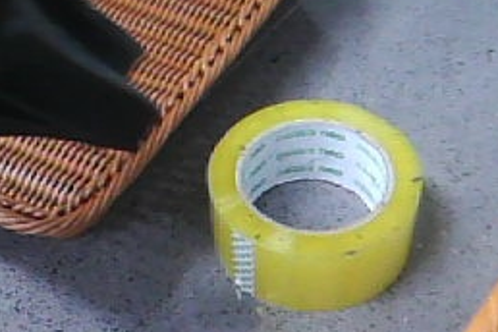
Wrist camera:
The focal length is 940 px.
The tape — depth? 18.4 inches
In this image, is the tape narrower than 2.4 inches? no
